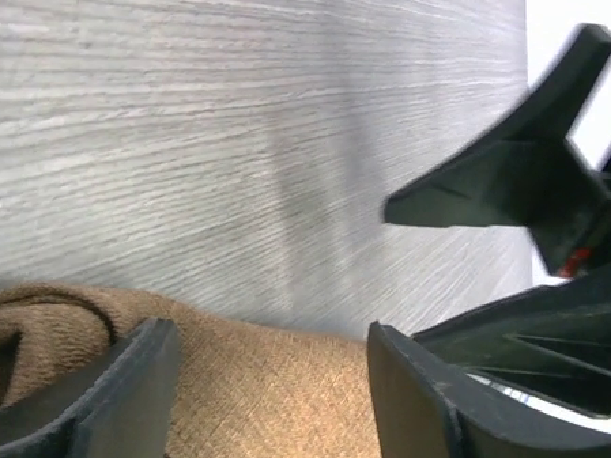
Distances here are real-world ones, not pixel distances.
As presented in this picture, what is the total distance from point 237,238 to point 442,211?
0.119m

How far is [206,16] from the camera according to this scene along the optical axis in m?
0.191

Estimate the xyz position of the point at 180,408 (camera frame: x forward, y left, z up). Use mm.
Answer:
(144, 35, -50)

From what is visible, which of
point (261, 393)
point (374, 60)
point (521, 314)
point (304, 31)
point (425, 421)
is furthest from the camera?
point (374, 60)

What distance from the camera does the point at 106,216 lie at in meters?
0.154

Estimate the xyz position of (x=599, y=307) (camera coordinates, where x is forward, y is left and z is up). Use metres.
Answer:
(0.173, -0.094, -0.026)

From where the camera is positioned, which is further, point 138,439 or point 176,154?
point 176,154

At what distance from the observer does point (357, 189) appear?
0.286 metres

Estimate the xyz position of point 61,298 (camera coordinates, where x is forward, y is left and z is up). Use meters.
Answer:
(0.132, 0.062, -0.018)

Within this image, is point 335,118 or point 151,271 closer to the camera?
point 151,271

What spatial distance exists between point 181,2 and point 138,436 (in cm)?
14.2

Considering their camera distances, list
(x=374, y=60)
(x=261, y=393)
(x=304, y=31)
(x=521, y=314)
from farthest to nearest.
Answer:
(x=374, y=60) → (x=304, y=31) → (x=521, y=314) → (x=261, y=393)

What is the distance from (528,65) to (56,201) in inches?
25.06

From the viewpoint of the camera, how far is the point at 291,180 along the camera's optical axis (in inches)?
9.25

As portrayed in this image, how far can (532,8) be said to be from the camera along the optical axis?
2.223ft

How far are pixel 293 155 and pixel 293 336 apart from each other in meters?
0.084

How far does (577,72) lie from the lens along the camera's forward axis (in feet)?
0.758

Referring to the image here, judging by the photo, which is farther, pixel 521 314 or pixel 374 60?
pixel 374 60

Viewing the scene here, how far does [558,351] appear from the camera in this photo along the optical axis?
194mm

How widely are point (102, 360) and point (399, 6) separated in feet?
0.969

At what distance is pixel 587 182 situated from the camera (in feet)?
0.775

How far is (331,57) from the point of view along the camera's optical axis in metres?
0.264

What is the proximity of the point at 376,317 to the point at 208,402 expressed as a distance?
17.1cm
